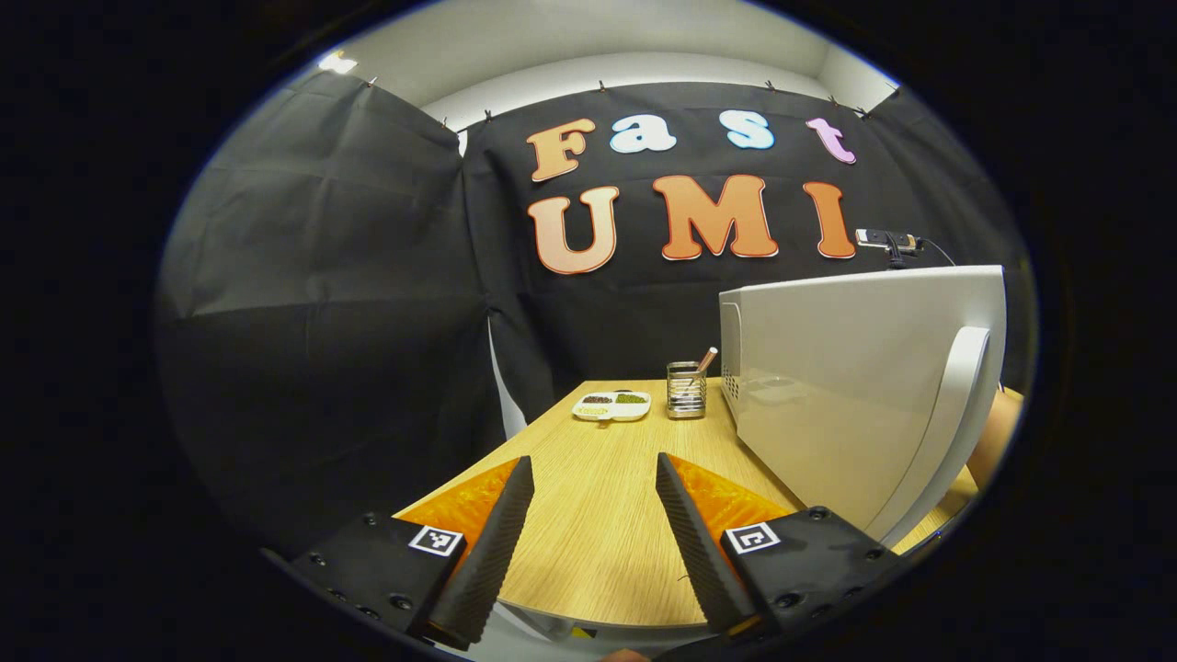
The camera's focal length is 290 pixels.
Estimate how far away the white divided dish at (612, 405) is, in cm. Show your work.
Real span ≈ 17.0 cm
Opposite edges: (574, 405), (650, 405)
Span in pixels = 650 - 574 = 76 px
Depth = focal length × real span / span in pixels = 290 × 17.0 / 76 = 64.9 cm
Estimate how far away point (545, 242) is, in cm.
92.2
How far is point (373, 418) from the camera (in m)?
0.558
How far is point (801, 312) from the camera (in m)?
0.240
